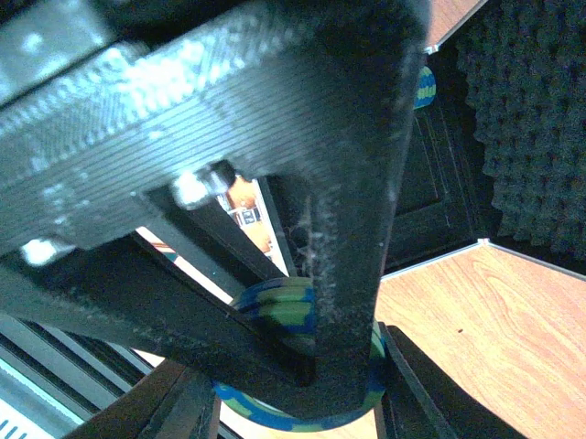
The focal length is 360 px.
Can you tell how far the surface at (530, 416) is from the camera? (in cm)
42.7 cm
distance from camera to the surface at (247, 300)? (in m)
0.076 m
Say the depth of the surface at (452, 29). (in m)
0.301 m
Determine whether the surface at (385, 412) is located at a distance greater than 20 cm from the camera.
No
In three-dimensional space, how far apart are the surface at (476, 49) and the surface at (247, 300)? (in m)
0.316 m
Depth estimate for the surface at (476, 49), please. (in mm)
296 mm
